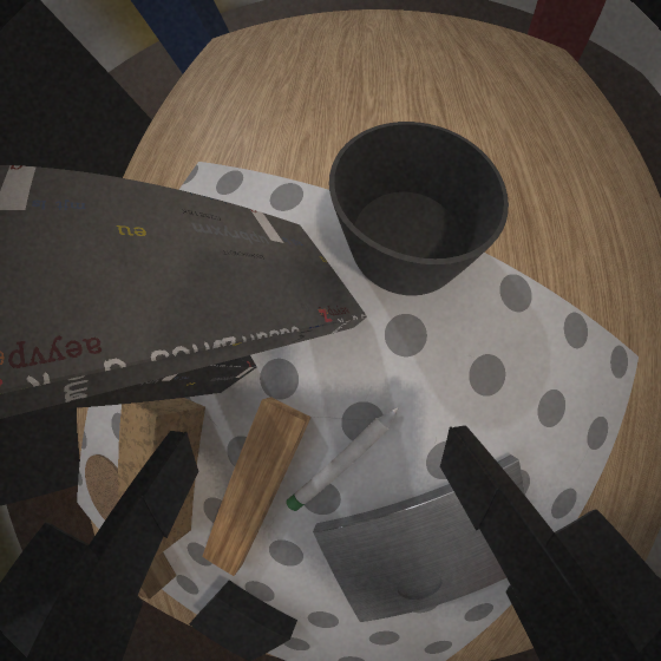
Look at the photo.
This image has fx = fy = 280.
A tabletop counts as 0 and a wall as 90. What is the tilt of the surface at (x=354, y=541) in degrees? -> 0 deg
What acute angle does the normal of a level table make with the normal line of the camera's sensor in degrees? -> 12 deg
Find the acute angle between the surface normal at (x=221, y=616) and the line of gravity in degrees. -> 0 deg
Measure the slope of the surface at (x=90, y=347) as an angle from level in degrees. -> 65 deg
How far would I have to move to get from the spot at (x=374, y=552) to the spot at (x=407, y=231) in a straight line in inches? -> 8.3 in
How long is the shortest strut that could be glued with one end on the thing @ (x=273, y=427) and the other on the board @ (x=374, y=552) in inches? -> 1.3 in
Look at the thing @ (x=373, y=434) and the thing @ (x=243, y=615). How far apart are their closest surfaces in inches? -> 4.4 in
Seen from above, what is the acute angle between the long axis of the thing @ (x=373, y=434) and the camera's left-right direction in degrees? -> 46 deg
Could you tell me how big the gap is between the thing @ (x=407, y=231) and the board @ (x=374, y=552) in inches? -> 4.7 in
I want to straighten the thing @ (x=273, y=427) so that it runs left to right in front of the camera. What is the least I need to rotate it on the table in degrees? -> 66 deg
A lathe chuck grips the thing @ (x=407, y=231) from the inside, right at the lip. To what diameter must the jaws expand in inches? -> 3.2 in
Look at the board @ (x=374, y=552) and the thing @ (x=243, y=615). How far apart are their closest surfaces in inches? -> 2.2 in
